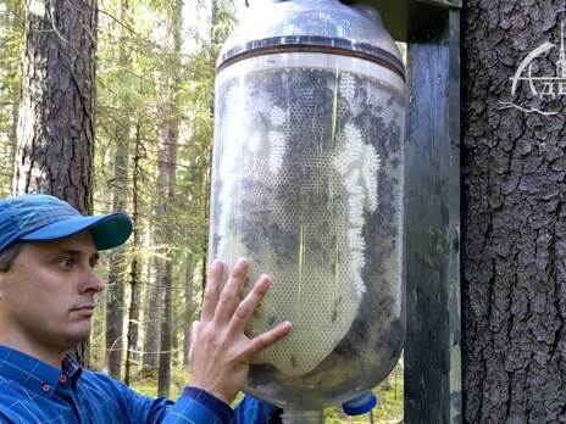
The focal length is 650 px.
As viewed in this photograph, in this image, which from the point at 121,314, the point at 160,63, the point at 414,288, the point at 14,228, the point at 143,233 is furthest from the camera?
the point at 121,314

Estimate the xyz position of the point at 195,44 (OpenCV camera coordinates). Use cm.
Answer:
(-102, -198, 771)

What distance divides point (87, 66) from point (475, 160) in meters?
3.88

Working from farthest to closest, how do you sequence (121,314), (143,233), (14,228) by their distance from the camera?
1. (121,314)
2. (143,233)
3. (14,228)

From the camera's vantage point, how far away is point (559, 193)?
3.84 feet

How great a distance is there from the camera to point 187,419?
4.13 feet

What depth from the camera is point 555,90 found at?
3.96 feet

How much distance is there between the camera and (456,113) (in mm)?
1312

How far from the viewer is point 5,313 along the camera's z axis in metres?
1.68

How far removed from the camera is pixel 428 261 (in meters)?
1.36

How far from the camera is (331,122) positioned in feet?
3.81

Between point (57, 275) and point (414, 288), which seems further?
point (57, 275)

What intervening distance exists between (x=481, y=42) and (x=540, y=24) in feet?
0.41

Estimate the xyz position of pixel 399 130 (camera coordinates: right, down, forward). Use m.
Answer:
(0.23, -0.16, 1.27)

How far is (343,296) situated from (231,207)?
0.27 meters

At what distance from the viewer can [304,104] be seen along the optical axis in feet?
3.81

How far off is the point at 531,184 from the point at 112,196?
8206 millimetres

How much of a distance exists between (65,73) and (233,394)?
3.85 meters

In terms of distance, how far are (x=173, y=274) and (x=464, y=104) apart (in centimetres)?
1086

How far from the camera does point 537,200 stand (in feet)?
3.91

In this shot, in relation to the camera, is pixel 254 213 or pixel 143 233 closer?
pixel 254 213

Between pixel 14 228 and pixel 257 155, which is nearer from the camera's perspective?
pixel 257 155

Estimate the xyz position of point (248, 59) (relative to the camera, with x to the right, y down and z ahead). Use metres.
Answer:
(-0.06, -0.29, 1.22)
